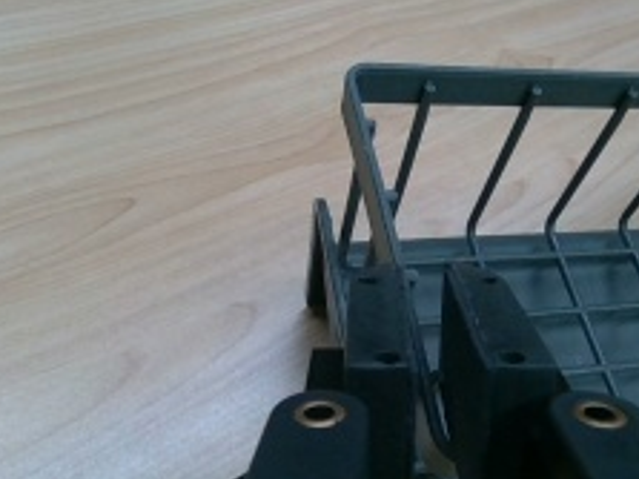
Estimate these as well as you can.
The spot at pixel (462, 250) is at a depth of 0.219m.
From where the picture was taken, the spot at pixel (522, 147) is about 0.289m away.
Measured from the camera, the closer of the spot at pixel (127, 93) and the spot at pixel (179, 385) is the spot at pixel (179, 385).
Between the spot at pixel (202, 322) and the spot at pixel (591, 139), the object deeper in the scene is the spot at pixel (591, 139).
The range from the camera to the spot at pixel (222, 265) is 0.231m.
